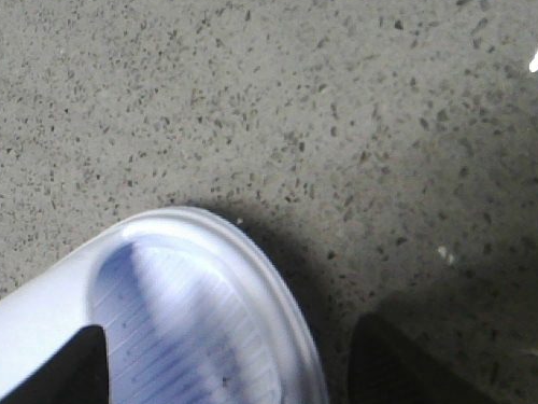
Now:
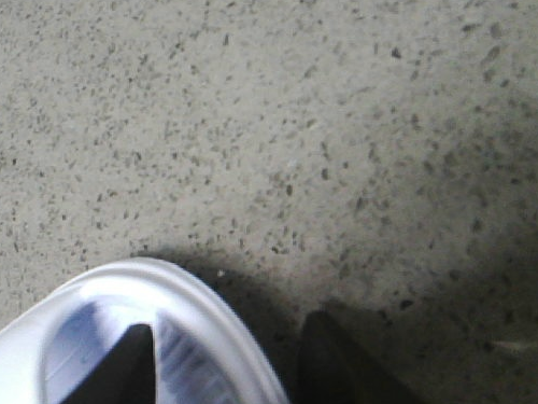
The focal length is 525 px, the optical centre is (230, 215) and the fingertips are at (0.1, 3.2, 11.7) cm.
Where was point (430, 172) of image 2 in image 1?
[425, 127]
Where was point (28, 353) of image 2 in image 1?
[76, 280]
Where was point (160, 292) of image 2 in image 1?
[196, 232]
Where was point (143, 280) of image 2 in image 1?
[179, 222]
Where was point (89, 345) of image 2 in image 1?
[126, 283]
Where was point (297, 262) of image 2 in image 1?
[307, 209]
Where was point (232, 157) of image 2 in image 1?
[252, 119]
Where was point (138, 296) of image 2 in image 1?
[175, 236]
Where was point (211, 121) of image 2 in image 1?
[233, 88]
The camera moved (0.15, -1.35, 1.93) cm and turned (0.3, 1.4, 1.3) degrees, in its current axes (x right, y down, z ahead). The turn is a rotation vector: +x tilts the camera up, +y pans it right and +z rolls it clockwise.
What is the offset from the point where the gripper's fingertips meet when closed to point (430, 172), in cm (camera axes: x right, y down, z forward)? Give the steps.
Same point in image 1: (425, 127)
Lens distortion: small
Without the rotation = (425, 127) rotated by (-0.3, -1.4, -1.3) degrees = (408, 126)
Disparity in y = 126 − 172 = -46 px
Pixels from centre = 126 − 215 = -89 px
Depth = (focal length × move down − pixels from centre × move ahead) / disparity = (525 × (-1.35) − (-89) × 1.93) / (-46) = (-708.75 − (-171.77)) / (-46) = -536.98 / (-46) = 11.7 cm
Right of the camera = (x − centre x) × depth / focal length = (430 − 230) × 11.7 / 525 = 4.5 cm
Down from the camera = (y − centre y) × depth / focal length = (172 − 215) × 11.7 / 525 = -1.0 cm
From the fingertips = (right, down, depth) − fingertips = (4.5, -1.0, 11.7) − (0.1, 3.2, 11.7) = (4.4, -4.2, 0.0) cm
Between the fingers? no
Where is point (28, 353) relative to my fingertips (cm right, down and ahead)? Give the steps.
Same point in image 1: (76, 280)
Lens distortion: small
Without the rotation = (76, 280) rotated by (-0.3, -1.4, -1.3) degrees = (63, 287)
Disparity in y = 287 − 353 = -66 px
Pixels from centre = 287 − 215 = 72 px
Depth = (focal length × move down − pixels from centre × move ahead) / disparity = (525 × (-1.35) − 72 × 1.93) / (-66) = (-708.75 − 138.96) / (-66) = -847.71 / (-66) = 12.8 cm
Right of the camera = (x − centre x) × depth / focal length = (28 − 230) × 12.8 / 525 = -4.9 cm
Down from the camera = (y − centre y) × depth / focal length = (353 − 215) × 12.8 / 525 = 3.4 cm
From the fingertips = (right, down, depth) − fingertips = (-4.9, 3.4, 12.8) − (0.1, 3.2, 11.7) = (-5.0, 0.2, 1.1) cm
Between the fingers? maybe
